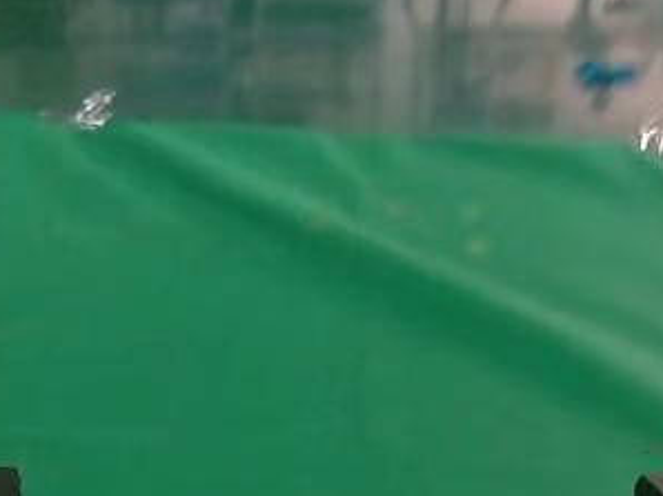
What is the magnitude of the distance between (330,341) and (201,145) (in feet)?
1.13

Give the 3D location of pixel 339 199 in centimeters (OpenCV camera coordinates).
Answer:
(0.6, -4.2, 73.4)

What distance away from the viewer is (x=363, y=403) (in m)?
0.50

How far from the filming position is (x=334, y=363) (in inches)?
21.09

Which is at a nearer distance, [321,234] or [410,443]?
[410,443]

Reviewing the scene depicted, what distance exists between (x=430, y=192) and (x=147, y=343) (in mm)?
302

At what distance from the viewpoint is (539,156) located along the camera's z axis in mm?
816

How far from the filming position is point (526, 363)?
21.06 inches

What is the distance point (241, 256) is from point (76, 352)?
158 mm

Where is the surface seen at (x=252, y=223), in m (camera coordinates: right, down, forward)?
(-0.064, -0.021, 0.702)

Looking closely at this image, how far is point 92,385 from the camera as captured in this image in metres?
0.51

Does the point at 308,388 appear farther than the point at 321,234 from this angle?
No

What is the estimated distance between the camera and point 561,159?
810 millimetres

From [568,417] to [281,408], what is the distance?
0.515 ft

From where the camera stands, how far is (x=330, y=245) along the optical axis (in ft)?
2.17

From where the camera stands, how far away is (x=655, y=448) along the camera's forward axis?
473 millimetres

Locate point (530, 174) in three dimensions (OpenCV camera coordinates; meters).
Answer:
(0.176, -0.067, 0.781)

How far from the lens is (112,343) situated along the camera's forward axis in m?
0.54

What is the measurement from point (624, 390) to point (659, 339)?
64 millimetres

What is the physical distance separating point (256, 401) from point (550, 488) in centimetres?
16.1
